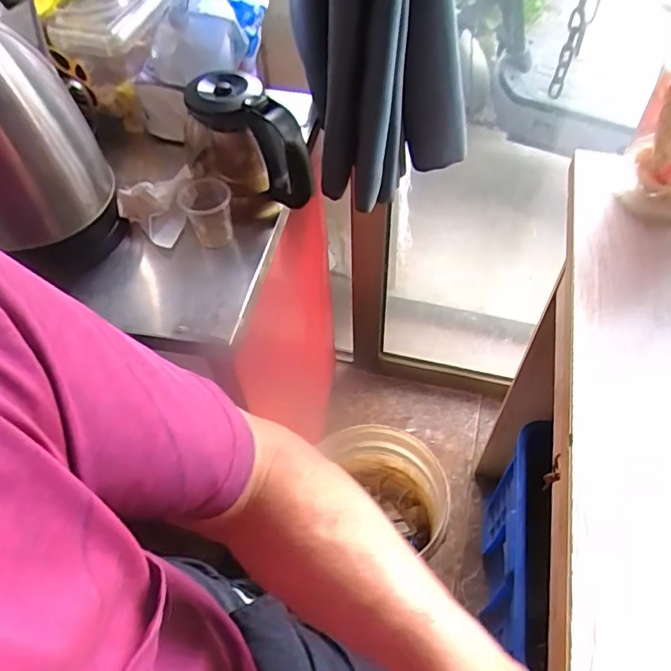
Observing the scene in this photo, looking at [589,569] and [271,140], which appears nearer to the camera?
[589,569]

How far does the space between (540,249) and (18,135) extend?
1.029m

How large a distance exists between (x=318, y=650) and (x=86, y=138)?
537 mm

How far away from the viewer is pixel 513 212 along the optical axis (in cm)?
118.2

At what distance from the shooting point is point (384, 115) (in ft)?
2.371

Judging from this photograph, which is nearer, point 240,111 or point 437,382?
point 240,111

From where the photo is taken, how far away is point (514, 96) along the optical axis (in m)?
1.655

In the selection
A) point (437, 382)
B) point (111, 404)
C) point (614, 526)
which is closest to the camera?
point (111, 404)

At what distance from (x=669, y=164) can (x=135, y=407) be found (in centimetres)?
47.4

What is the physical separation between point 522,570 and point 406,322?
742 millimetres

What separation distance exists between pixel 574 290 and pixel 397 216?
0.805 metres

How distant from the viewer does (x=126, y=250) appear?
65.5 centimetres

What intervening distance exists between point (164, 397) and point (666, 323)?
40.4 cm

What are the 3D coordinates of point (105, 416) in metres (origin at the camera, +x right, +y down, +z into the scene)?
(-0.102, 0.038, 0.260)

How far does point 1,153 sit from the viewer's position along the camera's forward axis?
53.3 cm

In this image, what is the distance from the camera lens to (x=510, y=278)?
4.398 feet

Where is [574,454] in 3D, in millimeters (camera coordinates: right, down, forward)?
(176, 88, 387)

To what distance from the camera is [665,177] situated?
487 millimetres

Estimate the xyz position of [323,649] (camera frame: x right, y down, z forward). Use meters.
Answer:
(-0.010, 0.284, 0.484)

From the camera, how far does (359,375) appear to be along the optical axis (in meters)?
1.374

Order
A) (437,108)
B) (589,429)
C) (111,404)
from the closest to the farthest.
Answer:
(111,404)
(589,429)
(437,108)

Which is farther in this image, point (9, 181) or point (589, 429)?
point (9, 181)

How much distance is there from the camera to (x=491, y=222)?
1216mm
